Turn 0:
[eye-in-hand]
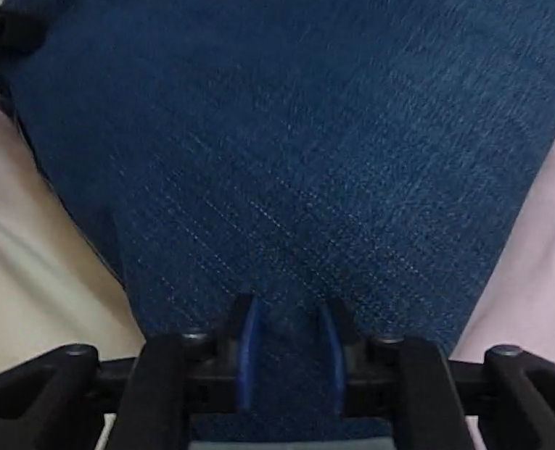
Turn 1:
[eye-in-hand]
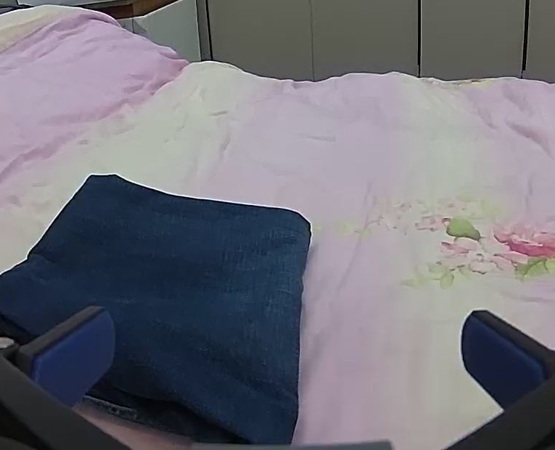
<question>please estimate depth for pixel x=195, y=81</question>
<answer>Around 110.9 centimeters</answer>
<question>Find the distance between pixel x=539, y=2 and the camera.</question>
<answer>Around 189.3 centimeters</answer>
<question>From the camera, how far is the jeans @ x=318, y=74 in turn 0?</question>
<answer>Around 20.1 centimeters</answer>
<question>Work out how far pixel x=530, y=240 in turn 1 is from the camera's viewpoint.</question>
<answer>Around 56.5 centimeters</answer>
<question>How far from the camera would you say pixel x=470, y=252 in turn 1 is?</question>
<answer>Around 56.0 centimeters</answer>
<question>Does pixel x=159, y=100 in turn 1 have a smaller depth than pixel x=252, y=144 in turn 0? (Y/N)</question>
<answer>N</answer>
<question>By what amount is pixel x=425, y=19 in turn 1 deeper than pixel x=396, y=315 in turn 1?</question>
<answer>Around 155.6 centimeters</answer>
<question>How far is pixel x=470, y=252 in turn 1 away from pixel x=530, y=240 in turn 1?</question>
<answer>Around 7.7 centimeters</answer>
